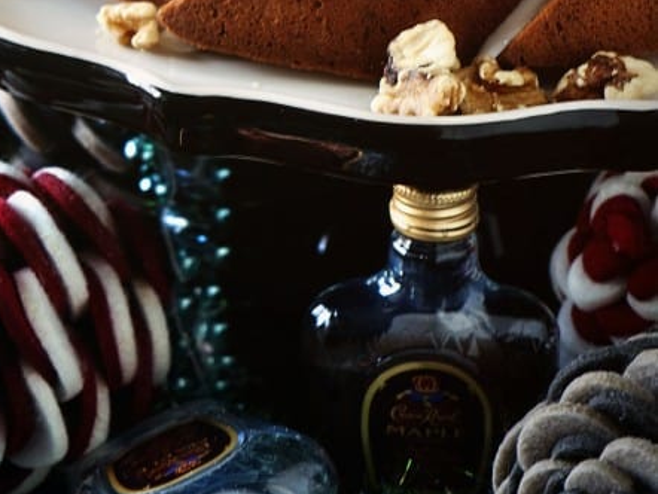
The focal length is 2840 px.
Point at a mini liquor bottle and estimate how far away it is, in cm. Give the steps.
Pixel: (425, 353)
Endpoints: (389, 484), (471, 189)
Span in the image = √((471 - 389)² + (484 - 189)²) = 306 px
Real span ≈ 6.7 cm
Depth = focal length × real span / span in the image = 2840 × 6.7 / 306 = 62.2 cm
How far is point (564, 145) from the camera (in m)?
0.587
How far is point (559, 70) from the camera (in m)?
0.617
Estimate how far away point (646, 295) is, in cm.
61.0
